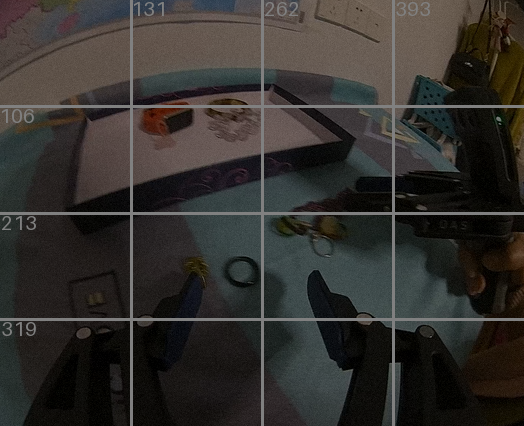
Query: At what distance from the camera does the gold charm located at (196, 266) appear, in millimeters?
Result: About 136 mm from the camera.
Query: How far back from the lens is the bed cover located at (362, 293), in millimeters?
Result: It's about 144 mm away.
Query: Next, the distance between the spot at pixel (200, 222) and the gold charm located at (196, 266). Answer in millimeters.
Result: Estimated: 40 mm.
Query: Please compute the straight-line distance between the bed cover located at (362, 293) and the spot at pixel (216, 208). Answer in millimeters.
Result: My estimate is 130 mm.
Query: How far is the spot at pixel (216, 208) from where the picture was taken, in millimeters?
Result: Estimated at 176 mm.
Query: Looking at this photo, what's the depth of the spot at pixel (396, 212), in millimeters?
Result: 144 mm.
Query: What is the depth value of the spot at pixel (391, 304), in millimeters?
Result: The camera is 140 mm from the spot at pixel (391, 304).
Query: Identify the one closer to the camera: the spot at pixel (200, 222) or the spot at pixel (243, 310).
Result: Pretty sure it's the spot at pixel (243, 310).
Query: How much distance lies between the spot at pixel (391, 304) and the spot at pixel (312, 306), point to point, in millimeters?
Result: It's about 82 mm.
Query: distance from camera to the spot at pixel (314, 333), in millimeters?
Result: Estimated at 121 mm.
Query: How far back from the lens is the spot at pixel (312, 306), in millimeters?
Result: 106 mm from the camera.
